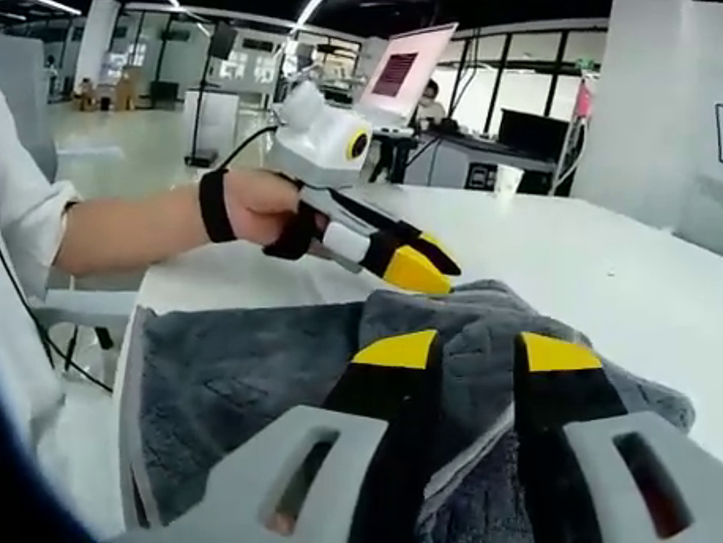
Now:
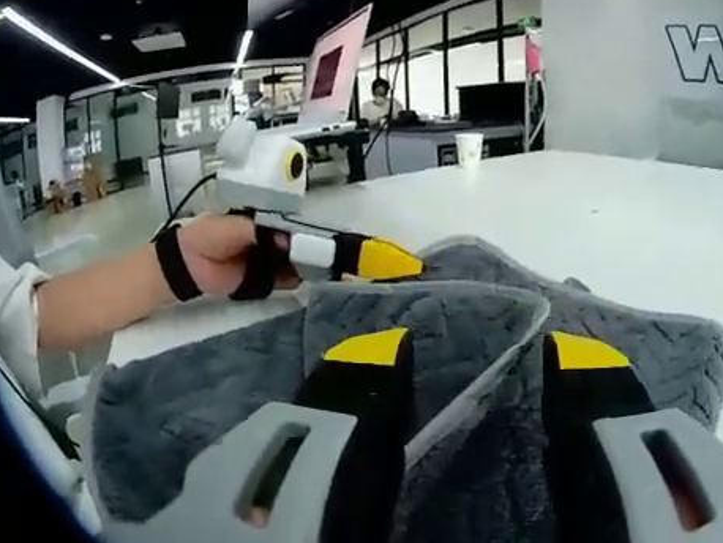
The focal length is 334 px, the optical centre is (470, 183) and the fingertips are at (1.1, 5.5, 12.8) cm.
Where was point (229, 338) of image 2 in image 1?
[280, 314]
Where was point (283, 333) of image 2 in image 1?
[334, 322]
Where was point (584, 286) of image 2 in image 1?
[589, 341]
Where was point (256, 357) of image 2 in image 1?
[307, 338]
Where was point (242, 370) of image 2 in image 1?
[292, 346]
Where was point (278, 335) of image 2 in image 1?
[329, 322]
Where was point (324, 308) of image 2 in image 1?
[384, 312]
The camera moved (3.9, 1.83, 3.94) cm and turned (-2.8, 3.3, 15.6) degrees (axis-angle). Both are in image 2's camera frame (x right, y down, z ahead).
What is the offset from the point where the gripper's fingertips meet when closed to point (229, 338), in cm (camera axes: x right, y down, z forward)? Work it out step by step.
In image 1: (280, 314)
Lens distortion: too large to triangulate
Depth by eye ≈ 16.3 cm
Right of the camera ≈ -16.2 cm
Down from the camera ≈ 10.4 cm
Offset = (right, down, depth) - fingertips = (-16.2, 10.4, 16.3) - (1.1, 5.5, 12.8) = (-17.3, 4.9, 3.5) cm
Would closing now pinch that exact spot? no
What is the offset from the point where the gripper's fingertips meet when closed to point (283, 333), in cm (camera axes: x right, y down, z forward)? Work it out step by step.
In image 1: (334, 322)
Lens distortion: too large to triangulate
Depth by eye ≈ 17.9 cm
Right of the camera ≈ -12.3 cm
Down from the camera ≈ 9.9 cm
Offset = (right, down, depth) - fingertips = (-12.3, 9.9, 17.9) - (1.1, 5.5, 12.8) = (-13.4, 4.4, 5.1) cm
Would closing now pinch that exact spot? no
